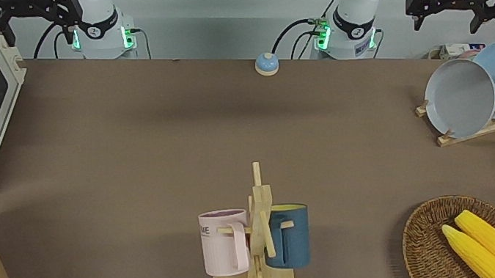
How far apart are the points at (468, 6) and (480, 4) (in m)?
0.04
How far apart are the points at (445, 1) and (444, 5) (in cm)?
0.6
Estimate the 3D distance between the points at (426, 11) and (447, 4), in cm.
3.7
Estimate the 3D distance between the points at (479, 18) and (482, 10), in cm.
3.5
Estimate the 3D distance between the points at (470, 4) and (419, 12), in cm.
7.7
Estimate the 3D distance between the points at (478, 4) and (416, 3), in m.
0.09
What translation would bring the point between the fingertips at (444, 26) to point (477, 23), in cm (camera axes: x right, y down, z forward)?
4.0, 0.4, -3.3
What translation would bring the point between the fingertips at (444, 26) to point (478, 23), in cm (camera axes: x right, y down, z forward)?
4.2, 0.4, -3.3
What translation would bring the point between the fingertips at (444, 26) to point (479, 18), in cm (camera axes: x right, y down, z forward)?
4.0, -0.3, -4.2
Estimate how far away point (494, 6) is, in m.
0.73
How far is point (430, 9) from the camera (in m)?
0.73
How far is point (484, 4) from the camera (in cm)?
72.2
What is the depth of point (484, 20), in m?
0.74
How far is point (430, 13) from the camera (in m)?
0.74
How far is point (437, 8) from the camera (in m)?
0.72
